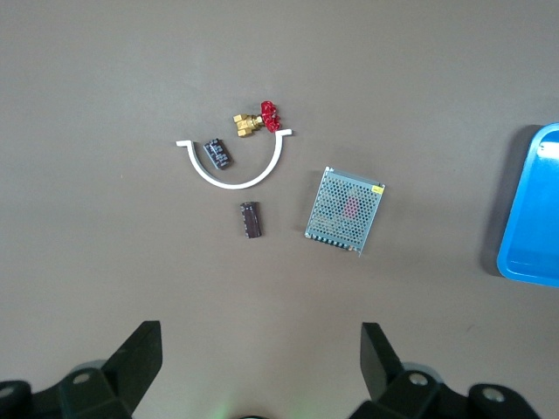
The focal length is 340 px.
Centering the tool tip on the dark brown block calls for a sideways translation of 4.2 centimeters to the left.
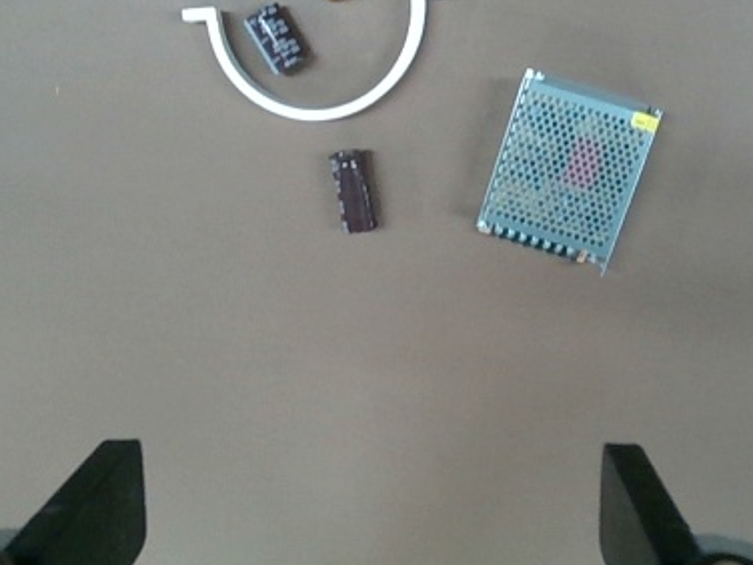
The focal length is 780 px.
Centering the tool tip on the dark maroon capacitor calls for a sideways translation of 4.2 centimeters to the left.
